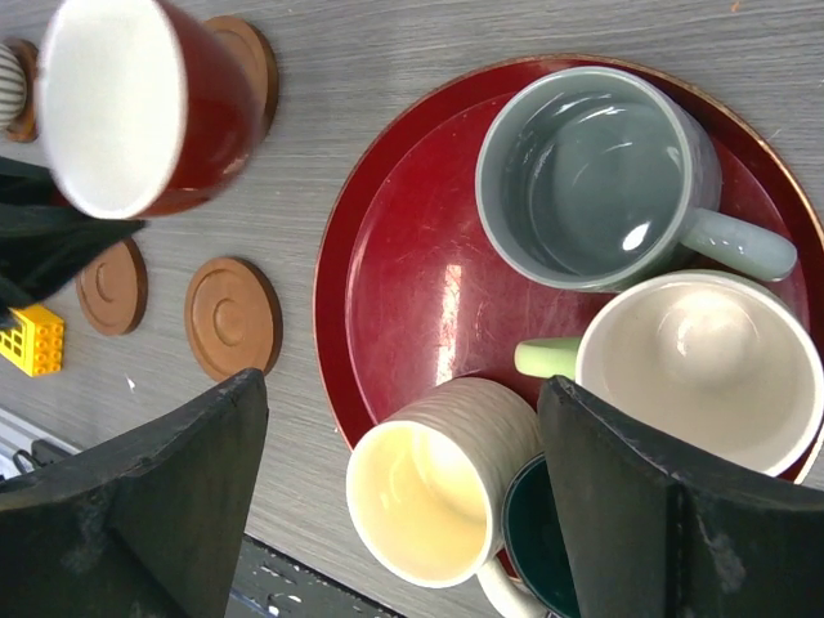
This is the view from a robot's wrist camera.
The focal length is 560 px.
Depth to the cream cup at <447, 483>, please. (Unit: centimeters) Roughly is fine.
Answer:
33 cm.
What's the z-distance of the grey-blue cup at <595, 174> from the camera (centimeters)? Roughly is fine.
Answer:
31 cm.
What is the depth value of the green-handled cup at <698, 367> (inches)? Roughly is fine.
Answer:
9 in.
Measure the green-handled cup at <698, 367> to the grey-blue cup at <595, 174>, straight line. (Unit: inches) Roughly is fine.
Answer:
5 in.
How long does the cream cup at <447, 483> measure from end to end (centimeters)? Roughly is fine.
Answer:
12 cm.
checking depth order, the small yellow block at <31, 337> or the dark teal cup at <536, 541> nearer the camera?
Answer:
The dark teal cup.
